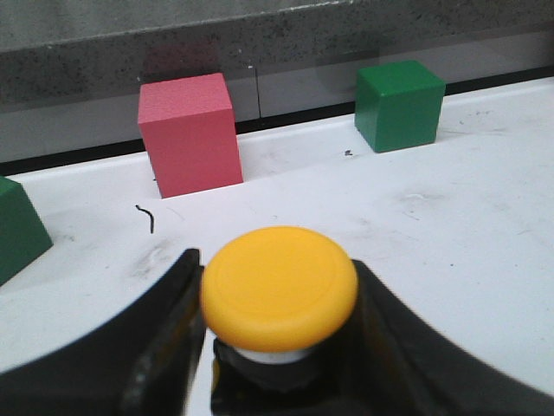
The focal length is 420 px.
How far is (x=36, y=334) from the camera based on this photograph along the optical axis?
8.48 inches

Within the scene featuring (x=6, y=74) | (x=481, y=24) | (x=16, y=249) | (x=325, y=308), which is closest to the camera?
(x=325, y=308)

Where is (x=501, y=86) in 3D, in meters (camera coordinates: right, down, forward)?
(0.205, -0.094, 0.392)

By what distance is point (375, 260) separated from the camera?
9.36 inches

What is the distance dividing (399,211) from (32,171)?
288mm

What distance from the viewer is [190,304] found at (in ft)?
0.320

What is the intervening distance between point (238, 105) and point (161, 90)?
7.7 cm

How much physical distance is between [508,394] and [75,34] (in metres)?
0.328

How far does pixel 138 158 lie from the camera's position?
0.342m

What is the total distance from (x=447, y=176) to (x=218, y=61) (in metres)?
0.186

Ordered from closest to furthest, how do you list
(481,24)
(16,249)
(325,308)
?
1. (325,308)
2. (16,249)
3. (481,24)

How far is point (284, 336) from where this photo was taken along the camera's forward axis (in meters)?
0.088

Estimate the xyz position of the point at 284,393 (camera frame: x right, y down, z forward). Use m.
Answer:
(0.002, 0.049, 0.102)

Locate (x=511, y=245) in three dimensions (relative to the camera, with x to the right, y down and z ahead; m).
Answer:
(0.130, 0.032, 0.239)

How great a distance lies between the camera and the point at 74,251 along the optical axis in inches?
10.30

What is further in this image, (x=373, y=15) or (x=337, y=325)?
(x=373, y=15)

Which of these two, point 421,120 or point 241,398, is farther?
point 421,120

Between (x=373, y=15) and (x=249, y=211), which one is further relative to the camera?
(x=373, y=15)

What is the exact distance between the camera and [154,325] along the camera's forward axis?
0.259 feet

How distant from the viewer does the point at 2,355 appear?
20.6 cm

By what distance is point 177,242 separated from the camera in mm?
261

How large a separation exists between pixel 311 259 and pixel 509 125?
0.301 metres

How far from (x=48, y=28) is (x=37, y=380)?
0.327 m
